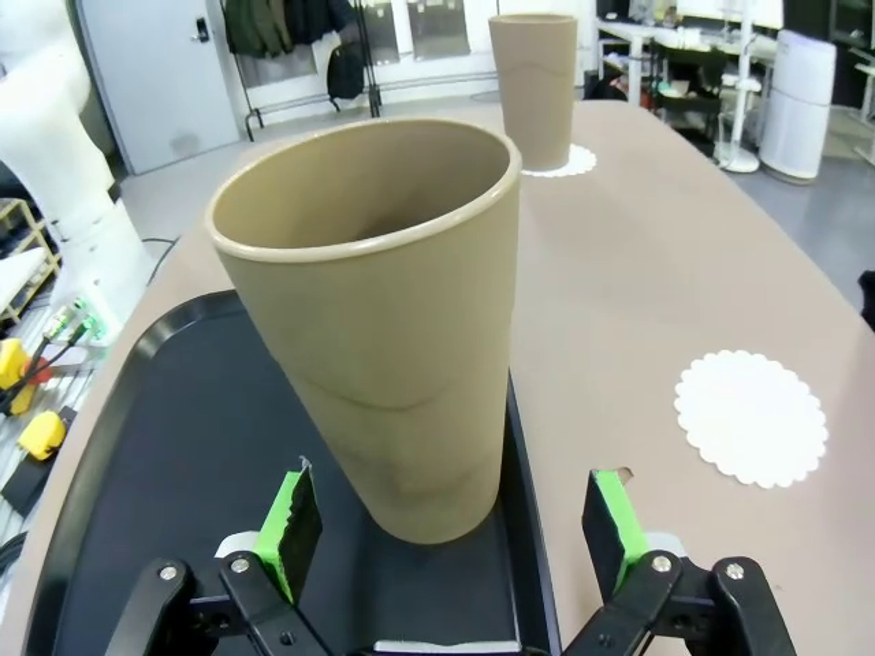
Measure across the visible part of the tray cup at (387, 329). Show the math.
True size ≈ 7.1 cm
Edges: (254, 323), (509, 335)
Apparent size = √((509 − 254)² + (335 − 323)²) = 255 px
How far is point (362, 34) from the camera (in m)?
3.10
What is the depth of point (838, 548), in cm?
16.9
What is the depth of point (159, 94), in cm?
314.4
